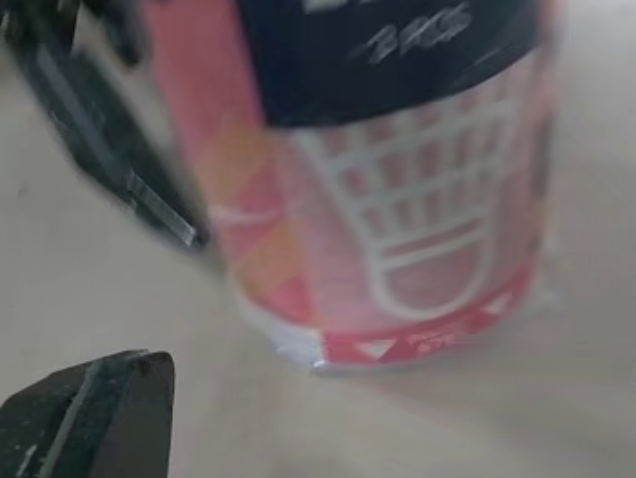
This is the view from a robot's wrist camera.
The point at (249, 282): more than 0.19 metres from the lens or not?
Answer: no
